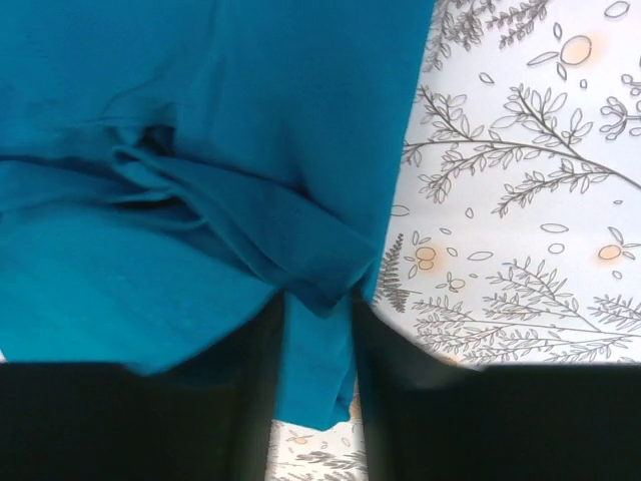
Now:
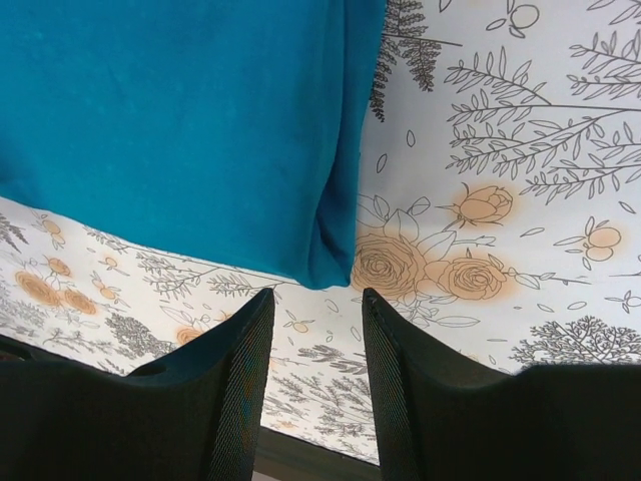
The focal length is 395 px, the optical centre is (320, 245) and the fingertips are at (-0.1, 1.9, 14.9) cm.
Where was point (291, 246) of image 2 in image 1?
[324, 415]
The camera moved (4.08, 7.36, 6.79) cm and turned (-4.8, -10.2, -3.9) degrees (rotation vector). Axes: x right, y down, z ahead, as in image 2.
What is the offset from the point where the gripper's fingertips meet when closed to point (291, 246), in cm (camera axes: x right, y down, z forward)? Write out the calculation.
In image 1: (324, 415)
Lens distortion: small
With the camera's turn undone = (324, 415) rotated by (4.8, 10.2, 3.9) degrees = (384, 381)
Shift in y = 381 - 246 = 135 px
Pixels from centre = 381 - 245 = 136 px
Depth = (focal length * move down - pixels from centre * move ahead) / shift = (395 * 7.36 - 136 * 6.79) / 135 = (2907.2 - 923.44) / 135 = 1983.76 / 135 = 14.7 cm
Right of the camera = (x - centre x) * depth / focal length = (291 - 320) * 14.7 / 395 = -1.1 cm
Down from the camera = (y - centre y) * depth / focal length = (246 - 245) * 14.7 / 395 = 0.0 cm
From the fingertips = (right, down, depth) - fingertips = (-1.1, 0.0, 14.7) - (-0.1, 1.9, 14.9) = (-1.0, -1.9, -0.2) cm
Between the fingers? maybe
